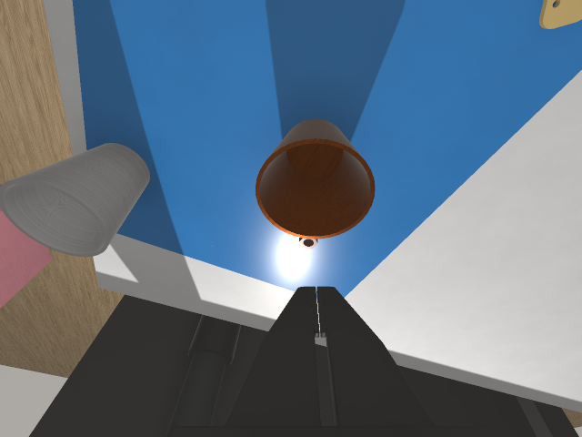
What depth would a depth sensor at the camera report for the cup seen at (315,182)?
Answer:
24.6 cm.
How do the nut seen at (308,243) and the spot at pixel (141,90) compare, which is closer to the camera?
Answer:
The spot at pixel (141,90).
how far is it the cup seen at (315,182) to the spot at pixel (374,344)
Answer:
17.4 cm.
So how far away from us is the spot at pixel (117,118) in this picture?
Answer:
23.3 cm.
